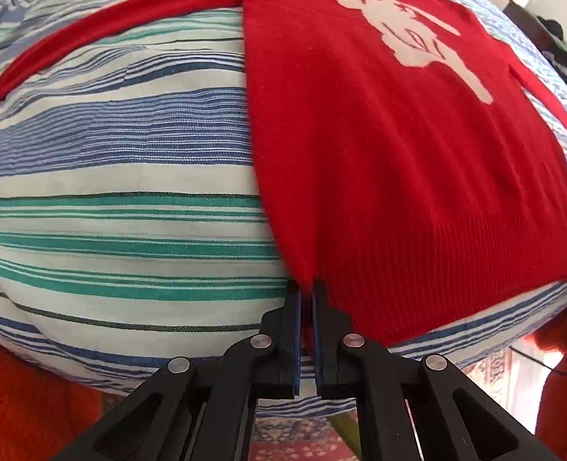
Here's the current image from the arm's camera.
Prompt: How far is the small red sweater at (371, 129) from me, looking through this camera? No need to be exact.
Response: 4 inches

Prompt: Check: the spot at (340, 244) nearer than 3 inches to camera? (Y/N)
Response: N

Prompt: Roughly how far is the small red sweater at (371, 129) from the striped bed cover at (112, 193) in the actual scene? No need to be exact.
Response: 5 inches

